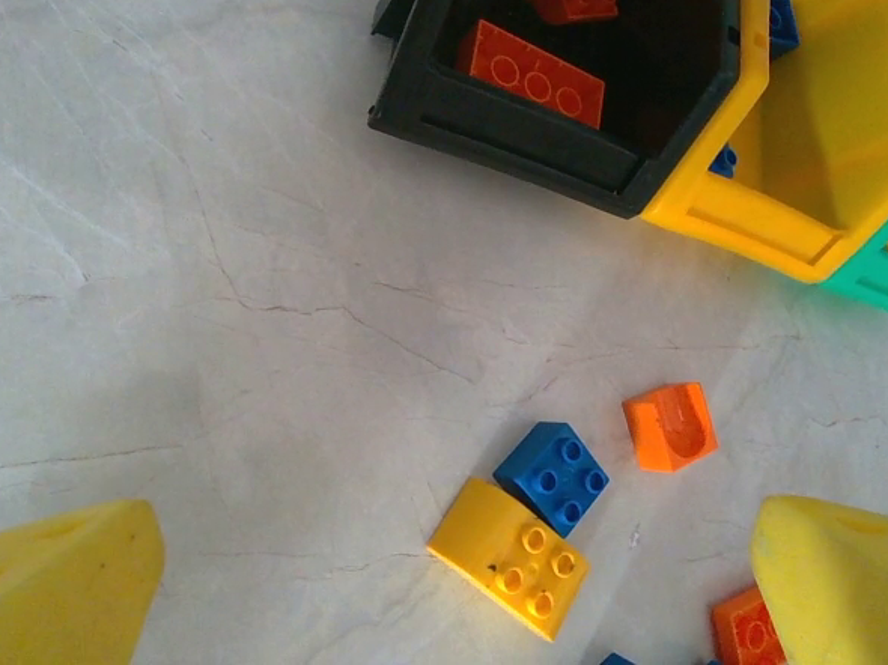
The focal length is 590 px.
With the camera held level facing north, which way from centre lies the small orange brick at x=670, y=425, west or east? east
Would moving the yellow brick at x=512, y=557 a bit to the right, as the camera sees it, bring it sideways closer to the small orange brick at x=670, y=425? yes
